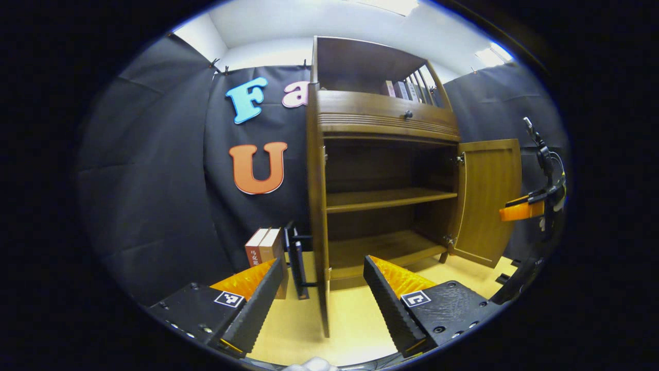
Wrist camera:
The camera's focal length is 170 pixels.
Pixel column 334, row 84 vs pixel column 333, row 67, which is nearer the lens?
pixel column 333, row 67

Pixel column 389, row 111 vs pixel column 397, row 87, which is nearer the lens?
pixel column 389, row 111

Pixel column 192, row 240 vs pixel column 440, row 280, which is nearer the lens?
pixel column 440, row 280

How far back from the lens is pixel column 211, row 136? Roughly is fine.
691 mm

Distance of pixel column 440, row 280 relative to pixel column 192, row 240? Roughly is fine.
1055 mm

